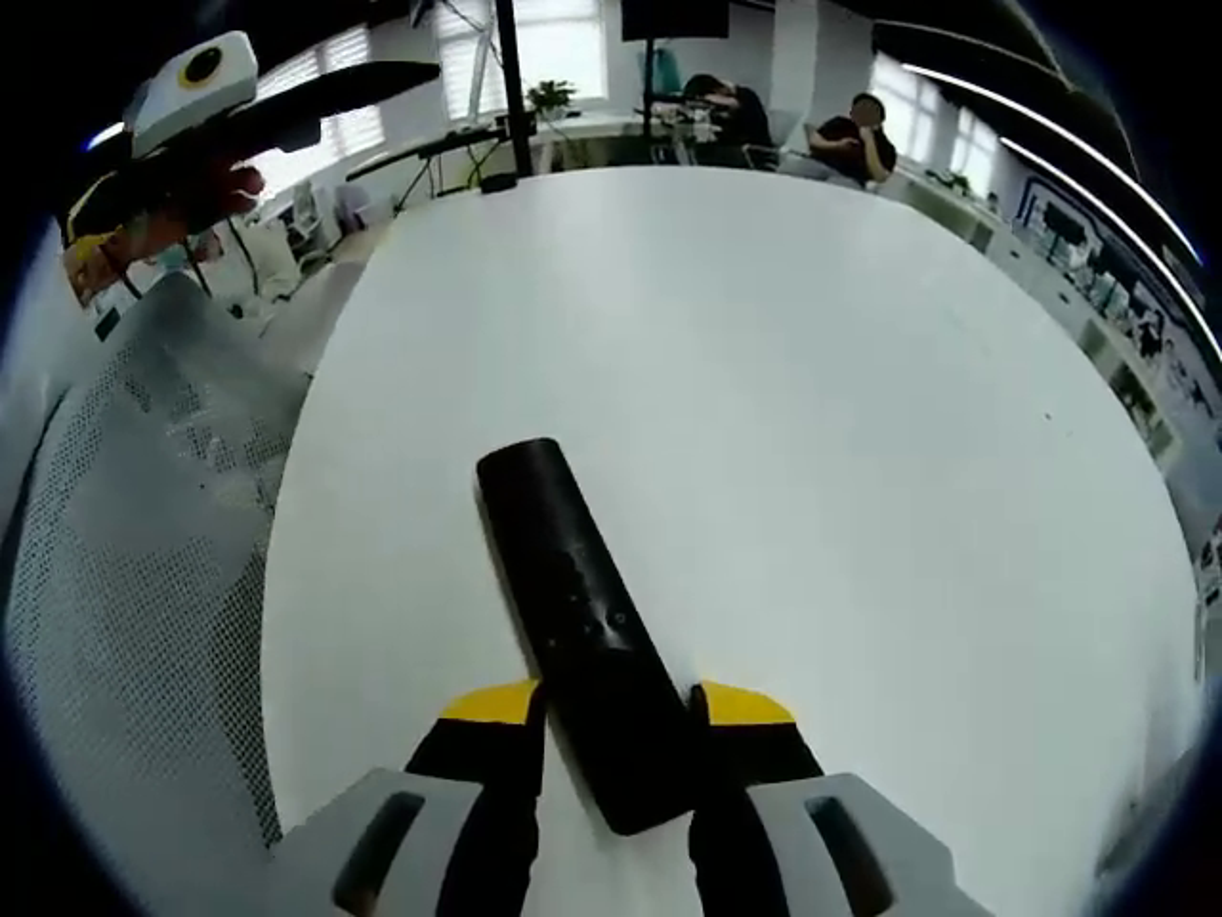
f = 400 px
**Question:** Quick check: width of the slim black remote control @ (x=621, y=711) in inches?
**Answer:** 1.4 in

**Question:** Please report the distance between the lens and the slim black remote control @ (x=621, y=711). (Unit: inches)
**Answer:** 4.0 in

